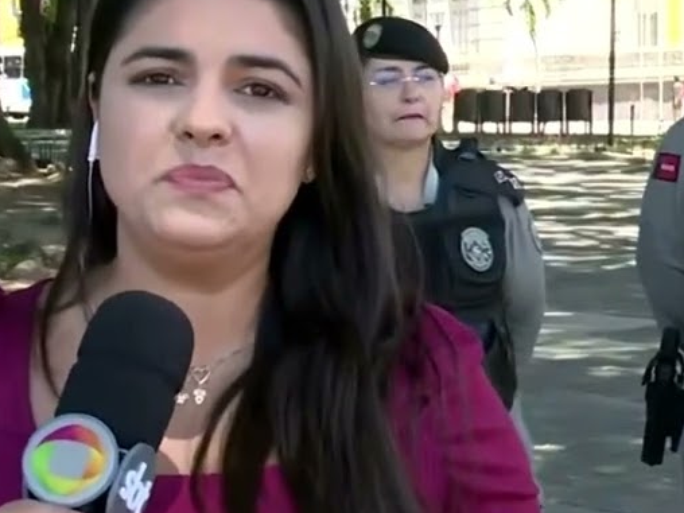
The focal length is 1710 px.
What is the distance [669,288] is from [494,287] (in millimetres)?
415

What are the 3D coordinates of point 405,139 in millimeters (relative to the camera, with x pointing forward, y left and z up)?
(4208, -154, 284)

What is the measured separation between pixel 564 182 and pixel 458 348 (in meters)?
21.7

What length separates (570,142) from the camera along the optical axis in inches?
1288

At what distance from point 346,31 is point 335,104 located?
77mm

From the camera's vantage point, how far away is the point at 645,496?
680cm

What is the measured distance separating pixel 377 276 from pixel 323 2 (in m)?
0.30

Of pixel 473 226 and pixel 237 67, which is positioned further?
pixel 473 226

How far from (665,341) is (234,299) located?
8.34 ft

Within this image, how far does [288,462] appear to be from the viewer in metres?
1.74

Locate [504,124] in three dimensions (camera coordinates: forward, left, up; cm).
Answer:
(3674, -340, 277)

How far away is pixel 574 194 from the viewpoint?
69.9 ft

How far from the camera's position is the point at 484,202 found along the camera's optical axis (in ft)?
14.0

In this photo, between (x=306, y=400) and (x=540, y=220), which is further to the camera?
(x=540, y=220)

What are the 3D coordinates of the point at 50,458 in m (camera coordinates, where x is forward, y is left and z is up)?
(1.47, 0.25, -0.17)

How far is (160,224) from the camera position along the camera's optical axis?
5.74 ft

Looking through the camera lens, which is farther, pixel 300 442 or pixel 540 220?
pixel 540 220

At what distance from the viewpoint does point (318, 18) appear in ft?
5.95

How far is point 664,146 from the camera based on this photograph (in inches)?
162

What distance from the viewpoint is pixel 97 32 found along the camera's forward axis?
188cm

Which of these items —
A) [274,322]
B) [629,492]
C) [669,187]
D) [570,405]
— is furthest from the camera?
[570,405]

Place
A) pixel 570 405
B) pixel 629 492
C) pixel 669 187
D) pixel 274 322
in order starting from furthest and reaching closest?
pixel 570 405
pixel 629 492
pixel 669 187
pixel 274 322

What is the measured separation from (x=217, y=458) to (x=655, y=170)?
100 inches
